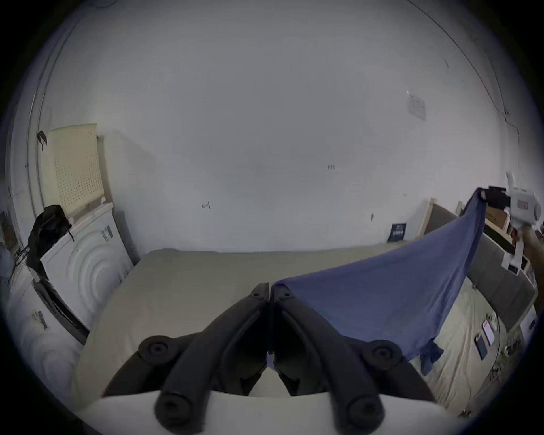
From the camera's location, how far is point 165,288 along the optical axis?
57.3cm

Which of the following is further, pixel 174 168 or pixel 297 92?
pixel 174 168

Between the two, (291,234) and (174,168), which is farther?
(291,234)

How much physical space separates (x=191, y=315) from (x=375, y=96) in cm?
134.9

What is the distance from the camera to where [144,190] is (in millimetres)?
711

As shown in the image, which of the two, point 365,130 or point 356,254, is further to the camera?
point 356,254

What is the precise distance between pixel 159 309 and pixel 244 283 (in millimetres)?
391

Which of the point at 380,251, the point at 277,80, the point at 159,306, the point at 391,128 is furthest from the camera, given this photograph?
the point at 380,251

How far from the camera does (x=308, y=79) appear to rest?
558mm

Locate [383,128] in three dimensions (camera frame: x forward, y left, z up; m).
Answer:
(0.669, -0.623, 0.505)

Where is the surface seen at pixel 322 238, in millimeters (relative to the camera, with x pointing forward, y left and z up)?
(915, -299, -119)

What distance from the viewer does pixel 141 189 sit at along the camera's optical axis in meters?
0.707

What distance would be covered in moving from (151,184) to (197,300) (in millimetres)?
647

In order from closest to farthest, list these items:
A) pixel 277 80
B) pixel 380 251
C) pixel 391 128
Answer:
pixel 277 80 → pixel 391 128 → pixel 380 251

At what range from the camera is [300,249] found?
0.931 metres

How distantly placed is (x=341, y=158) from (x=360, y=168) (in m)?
0.132

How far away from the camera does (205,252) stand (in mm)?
857

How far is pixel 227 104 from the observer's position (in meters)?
0.589

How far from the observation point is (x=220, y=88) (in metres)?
0.550

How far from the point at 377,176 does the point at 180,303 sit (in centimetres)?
117.3

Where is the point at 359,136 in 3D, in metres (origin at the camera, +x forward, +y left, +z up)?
(0.690, -0.452, 0.424)

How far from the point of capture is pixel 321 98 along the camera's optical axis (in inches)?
23.75

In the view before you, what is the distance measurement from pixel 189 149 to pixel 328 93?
0.723 m
